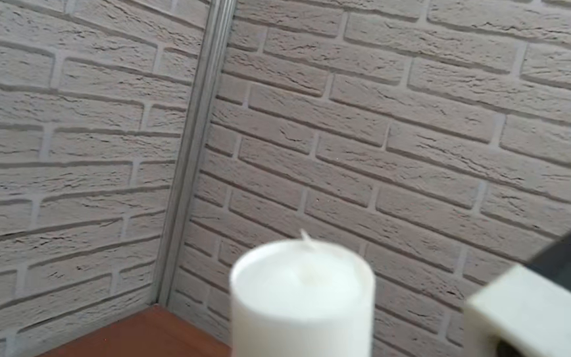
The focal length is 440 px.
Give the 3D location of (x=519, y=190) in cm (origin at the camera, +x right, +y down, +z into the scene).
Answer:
(32.4, 1.4, 60.5)

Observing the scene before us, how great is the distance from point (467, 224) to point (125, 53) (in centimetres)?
56.2

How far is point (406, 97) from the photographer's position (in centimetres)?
66.5

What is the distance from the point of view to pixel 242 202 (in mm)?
817

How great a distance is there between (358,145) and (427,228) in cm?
15.9

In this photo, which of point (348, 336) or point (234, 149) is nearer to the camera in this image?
point (348, 336)

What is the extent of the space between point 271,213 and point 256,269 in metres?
0.719

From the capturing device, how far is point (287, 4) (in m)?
0.749

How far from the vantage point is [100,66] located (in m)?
0.643

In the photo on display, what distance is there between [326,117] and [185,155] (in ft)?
0.927

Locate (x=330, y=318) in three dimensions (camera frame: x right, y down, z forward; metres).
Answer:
(0.007, 0.018, 0.065)

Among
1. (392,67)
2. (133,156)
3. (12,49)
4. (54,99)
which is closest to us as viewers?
(12,49)

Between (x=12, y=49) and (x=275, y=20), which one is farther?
(x=275, y=20)

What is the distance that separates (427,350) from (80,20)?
2.179 feet

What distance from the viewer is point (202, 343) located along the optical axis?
2.534ft

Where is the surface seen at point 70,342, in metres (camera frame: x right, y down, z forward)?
(-0.320, 0.226, 0.689)

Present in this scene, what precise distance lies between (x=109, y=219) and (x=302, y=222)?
320 mm

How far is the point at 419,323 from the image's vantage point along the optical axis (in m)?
0.684

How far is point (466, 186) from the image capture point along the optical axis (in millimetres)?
636

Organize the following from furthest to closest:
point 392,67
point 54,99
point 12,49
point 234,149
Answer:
1. point 234,149
2. point 392,67
3. point 54,99
4. point 12,49

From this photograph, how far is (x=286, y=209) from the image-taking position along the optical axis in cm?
77.7

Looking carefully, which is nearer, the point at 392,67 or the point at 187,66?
the point at 392,67

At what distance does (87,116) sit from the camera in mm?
651
